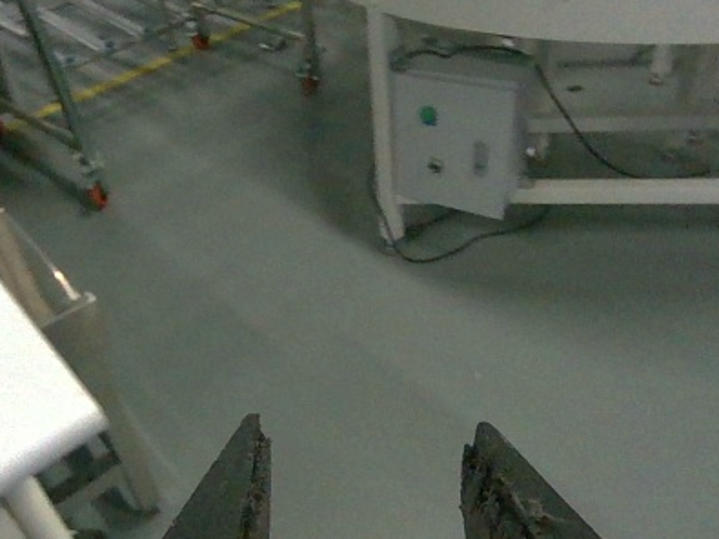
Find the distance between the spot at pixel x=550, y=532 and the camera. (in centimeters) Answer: approx. 7.8 cm
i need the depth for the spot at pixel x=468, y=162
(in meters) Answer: approx. 1.572 m
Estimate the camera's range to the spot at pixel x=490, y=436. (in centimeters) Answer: approx. 9.5 cm
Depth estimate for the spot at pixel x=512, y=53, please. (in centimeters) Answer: approx. 152.8 cm
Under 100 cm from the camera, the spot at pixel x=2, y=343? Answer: yep
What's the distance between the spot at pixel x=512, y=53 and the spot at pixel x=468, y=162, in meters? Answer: approx. 0.237 m
